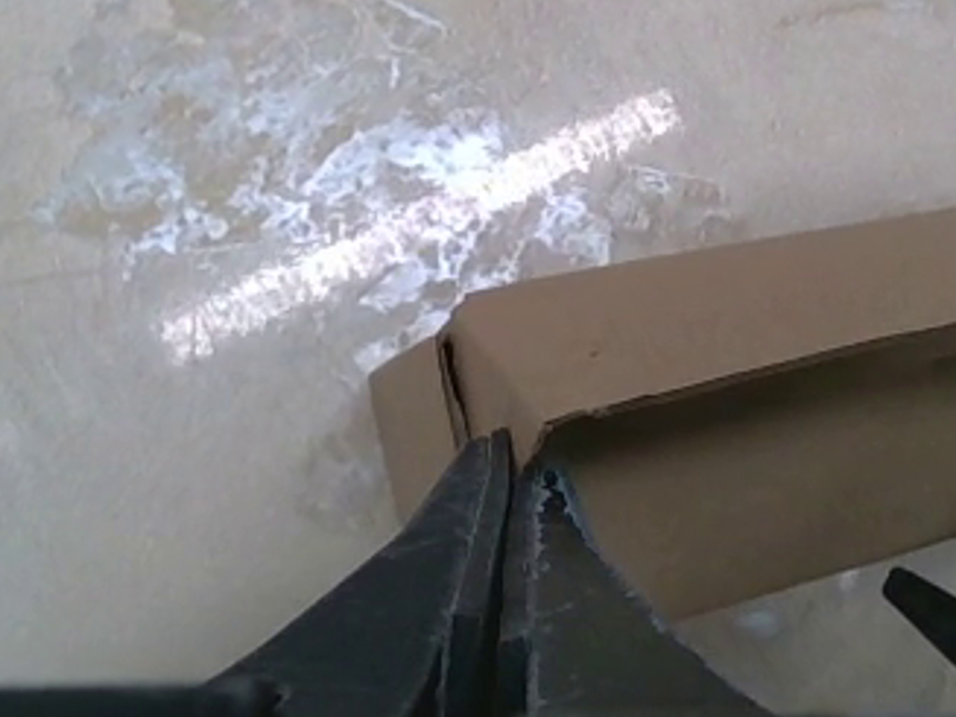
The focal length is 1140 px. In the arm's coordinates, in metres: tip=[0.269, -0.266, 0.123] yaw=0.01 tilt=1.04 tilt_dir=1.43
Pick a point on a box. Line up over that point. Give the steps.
Box: pixel (776, 411)
Spot straight below the gripper: (410, 486)
Gap right in the picture ≈ 0.048 m
Gap up in the picture ≈ 0.012 m
Picture right, in the arm's axes = (cos(yaw), sin(yaw)) = (cos(0.01), sin(0.01)) = (1.000, 0.010)
Picture up, in the arm's axes = (-sin(yaw), cos(yaw)) = (-0.010, 1.000)
Move = gap right × picture right + gap up × picture up = 0.048 × (1.000, 0.010) + 0.012 × (-0.010, 1.000) = (0.048, 0.012) m
Target = tip + move = (0.269, -0.266) + (0.048, 0.012) = (0.317, -0.254) m
Distance to move = √(0.048² + 0.012²) = 0.049 m
Lined up before moving (within 0.02 m)? 0.049 ≥ 0.02, so no
